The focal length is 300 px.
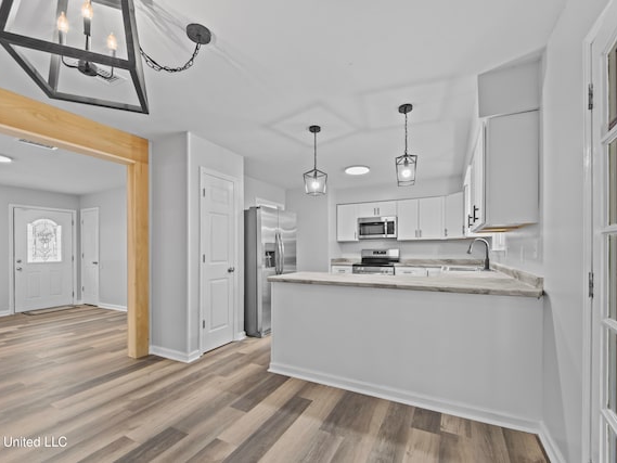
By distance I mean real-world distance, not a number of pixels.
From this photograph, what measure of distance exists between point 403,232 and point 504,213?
3603 millimetres

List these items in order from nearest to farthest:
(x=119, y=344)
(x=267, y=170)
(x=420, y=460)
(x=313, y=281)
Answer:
(x=420, y=460), (x=313, y=281), (x=119, y=344), (x=267, y=170)

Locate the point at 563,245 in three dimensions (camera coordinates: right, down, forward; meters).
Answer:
(1.28, 0.07, 1.47)

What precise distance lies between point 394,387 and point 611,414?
140 centimetres

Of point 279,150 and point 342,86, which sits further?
point 279,150

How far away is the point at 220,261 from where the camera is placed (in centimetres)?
367

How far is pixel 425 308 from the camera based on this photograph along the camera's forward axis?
2.17m

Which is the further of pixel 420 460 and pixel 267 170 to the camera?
pixel 267 170

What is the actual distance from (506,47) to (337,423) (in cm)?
261

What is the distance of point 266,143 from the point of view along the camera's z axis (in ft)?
11.7

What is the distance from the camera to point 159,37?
1.77 meters

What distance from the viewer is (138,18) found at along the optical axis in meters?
1.62

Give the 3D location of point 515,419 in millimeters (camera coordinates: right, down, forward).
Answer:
(1328, 1200, 1885)

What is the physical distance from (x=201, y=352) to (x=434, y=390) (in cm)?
238

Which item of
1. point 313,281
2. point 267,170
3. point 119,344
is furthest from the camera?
point 267,170

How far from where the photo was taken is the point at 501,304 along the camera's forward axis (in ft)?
6.33

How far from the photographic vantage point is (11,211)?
5754 millimetres

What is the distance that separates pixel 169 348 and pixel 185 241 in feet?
3.86

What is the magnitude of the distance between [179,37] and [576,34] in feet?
6.63

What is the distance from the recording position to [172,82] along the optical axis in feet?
7.45

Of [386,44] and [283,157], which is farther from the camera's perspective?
[283,157]

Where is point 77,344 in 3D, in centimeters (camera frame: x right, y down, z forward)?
(-284, 139, 383)

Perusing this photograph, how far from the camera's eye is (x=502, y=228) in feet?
8.65
